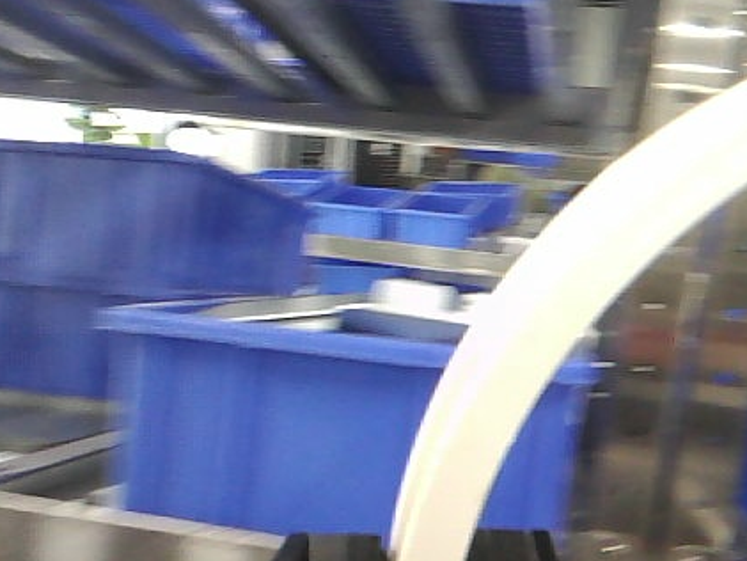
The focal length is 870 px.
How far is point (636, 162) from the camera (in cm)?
10.2
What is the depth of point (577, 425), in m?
0.64
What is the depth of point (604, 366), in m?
0.68
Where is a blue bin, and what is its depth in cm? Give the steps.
Position in the image: (119, 219)
Edges: (126, 291), (142, 150)
Size in pixels = sqrt((142 - 126)^2 + (291 - 150)^2) = 142 px
Actual size: about 15.4 cm
Distance from the camera = focal length * actual size / size in pixels = 870 * 15.4 / 142 = 94.4 cm
